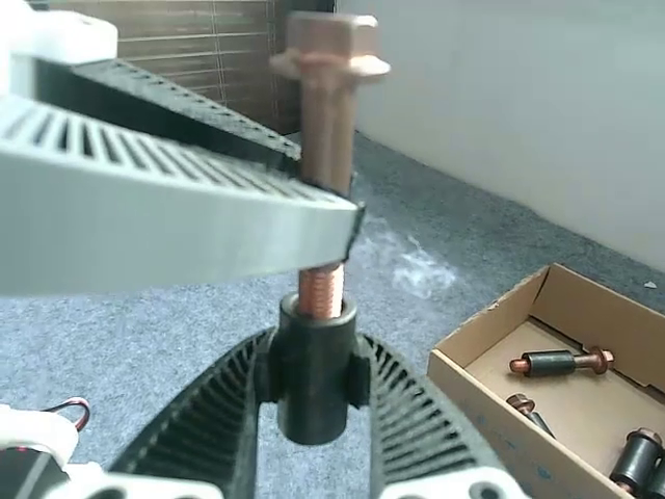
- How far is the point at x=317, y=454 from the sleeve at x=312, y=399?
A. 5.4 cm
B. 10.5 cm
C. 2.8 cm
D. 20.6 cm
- D
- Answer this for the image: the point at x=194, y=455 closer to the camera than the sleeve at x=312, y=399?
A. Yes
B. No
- A
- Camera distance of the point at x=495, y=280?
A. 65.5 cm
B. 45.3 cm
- B
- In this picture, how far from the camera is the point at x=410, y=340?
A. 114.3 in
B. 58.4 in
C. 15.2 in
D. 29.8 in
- C
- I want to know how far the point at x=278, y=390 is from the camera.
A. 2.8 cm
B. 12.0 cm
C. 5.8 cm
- B
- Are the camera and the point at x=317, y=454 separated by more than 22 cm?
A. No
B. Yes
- B
